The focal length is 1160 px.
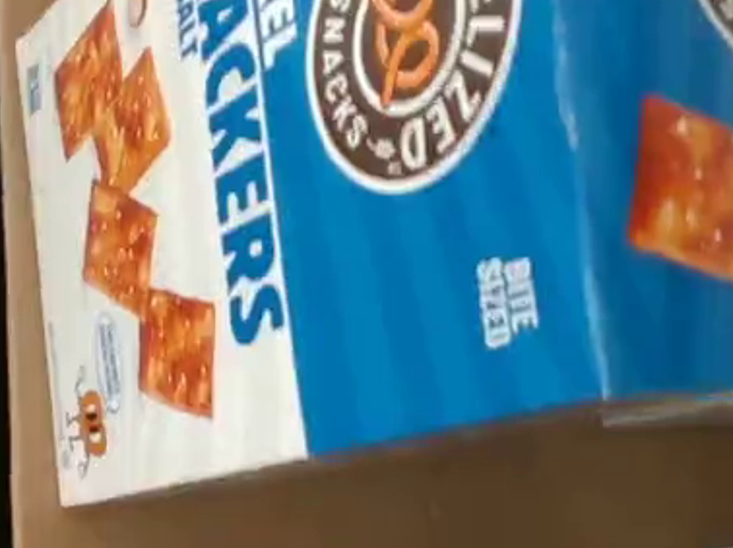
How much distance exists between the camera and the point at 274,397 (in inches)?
9.30

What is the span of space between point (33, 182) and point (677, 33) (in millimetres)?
218

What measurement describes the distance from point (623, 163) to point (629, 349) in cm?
2.8

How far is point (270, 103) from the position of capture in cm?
23.9

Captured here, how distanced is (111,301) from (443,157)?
0.13 m

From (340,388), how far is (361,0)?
7.2 centimetres

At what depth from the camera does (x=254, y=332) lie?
242 mm

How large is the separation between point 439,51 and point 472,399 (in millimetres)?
60

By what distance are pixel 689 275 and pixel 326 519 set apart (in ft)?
0.76

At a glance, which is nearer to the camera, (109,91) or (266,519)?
(109,91)

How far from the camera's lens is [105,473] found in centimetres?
30.6

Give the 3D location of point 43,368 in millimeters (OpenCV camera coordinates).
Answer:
(-94, 28, 339)

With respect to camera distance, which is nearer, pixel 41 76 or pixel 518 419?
pixel 518 419

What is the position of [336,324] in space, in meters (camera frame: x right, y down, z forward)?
(-0.006, 0.009, 0.218)

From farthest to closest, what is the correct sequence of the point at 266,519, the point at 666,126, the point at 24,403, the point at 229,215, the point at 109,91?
the point at 266,519
the point at 24,403
the point at 109,91
the point at 229,215
the point at 666,126

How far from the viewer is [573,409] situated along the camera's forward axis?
18.6cm

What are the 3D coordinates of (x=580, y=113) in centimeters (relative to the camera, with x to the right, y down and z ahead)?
(3.1, -2.4, 17.3)

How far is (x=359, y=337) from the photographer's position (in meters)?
0.21

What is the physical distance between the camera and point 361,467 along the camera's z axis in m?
0.40

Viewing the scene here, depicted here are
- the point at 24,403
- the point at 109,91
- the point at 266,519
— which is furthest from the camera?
the point at 266,519

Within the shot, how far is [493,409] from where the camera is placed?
183mm

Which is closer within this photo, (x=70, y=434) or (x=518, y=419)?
(x=518, y=419)

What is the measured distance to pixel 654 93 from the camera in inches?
7.00
